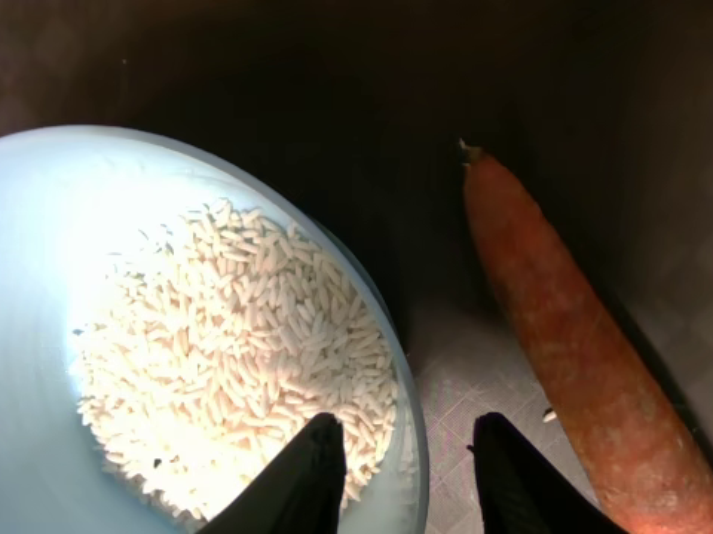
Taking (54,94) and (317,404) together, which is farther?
(54,94)

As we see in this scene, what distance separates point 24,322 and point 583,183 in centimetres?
14.3

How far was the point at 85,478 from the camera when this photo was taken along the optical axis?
13.8 centimetres

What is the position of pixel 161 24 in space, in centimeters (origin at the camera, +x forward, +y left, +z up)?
(12.9, 5.0, 6.3)

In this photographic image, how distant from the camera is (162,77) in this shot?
0.432 ft

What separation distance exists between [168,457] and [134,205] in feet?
0.21

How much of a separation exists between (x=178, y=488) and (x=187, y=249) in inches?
2.46

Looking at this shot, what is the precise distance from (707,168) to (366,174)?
0.266ft

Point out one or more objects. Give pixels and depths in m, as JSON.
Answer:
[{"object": "rice", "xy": [238, 373], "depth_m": 0.119}, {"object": "dark-brown serving tray", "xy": [697, 135], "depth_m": 0.103}]

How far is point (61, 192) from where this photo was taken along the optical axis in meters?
0.11

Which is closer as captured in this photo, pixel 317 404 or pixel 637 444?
pixel 637 444

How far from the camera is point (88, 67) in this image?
0.14 meters

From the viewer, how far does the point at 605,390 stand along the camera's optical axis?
0.10 m

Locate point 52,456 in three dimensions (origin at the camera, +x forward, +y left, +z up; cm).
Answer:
(13.5, 8.0, -5.0)

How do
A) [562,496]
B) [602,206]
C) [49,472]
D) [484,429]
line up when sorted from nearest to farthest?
[562,496], [484,429], [602,206], [49,472]

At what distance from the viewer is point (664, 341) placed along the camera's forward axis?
112mm

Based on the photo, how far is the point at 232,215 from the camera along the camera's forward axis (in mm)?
125

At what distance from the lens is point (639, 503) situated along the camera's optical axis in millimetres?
95
